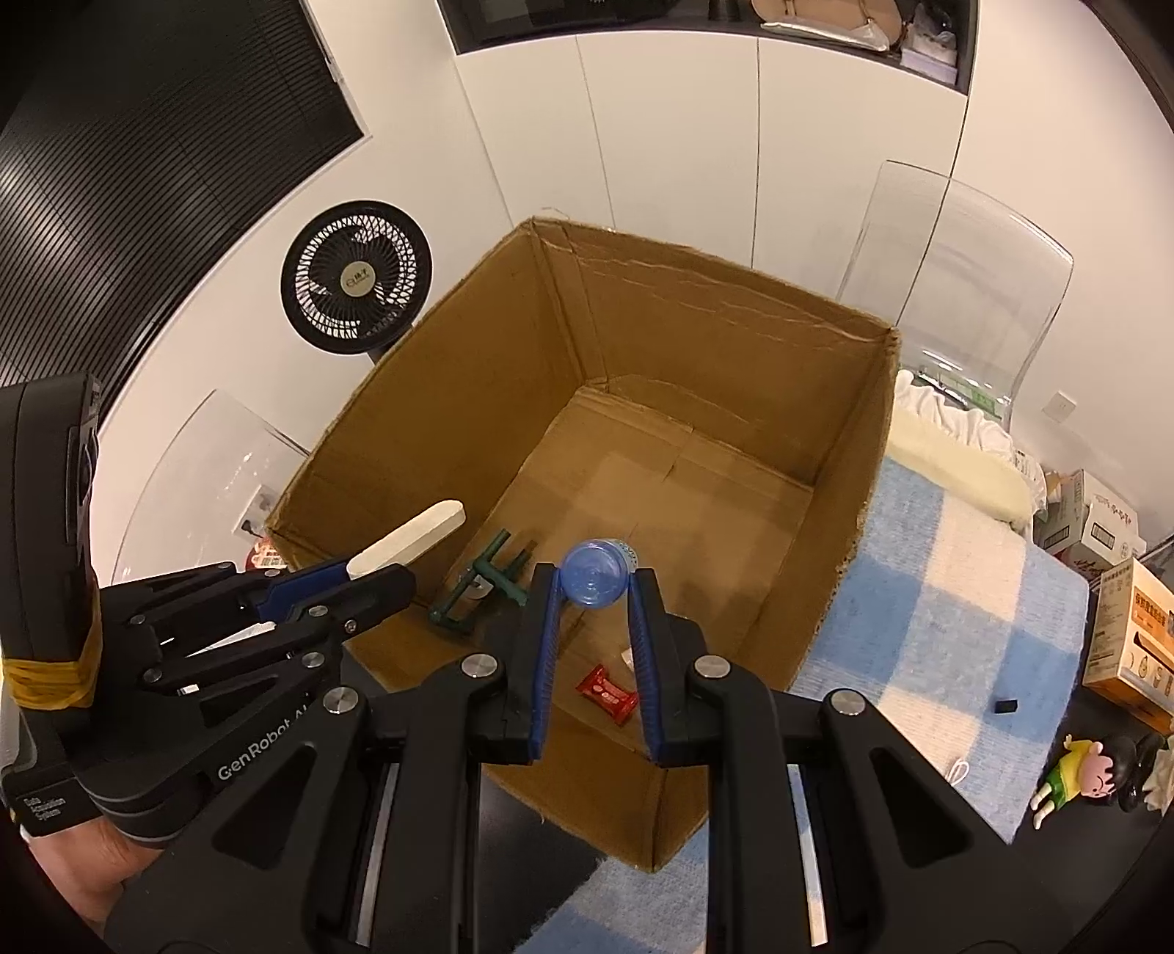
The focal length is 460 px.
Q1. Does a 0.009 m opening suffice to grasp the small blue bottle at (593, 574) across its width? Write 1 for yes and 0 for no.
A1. 0

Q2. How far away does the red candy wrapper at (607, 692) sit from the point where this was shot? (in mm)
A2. About 325 mm.

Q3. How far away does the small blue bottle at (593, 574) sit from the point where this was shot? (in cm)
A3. About 12.1 cm.

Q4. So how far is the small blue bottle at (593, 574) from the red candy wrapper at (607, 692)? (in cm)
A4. About 25.2 cm.

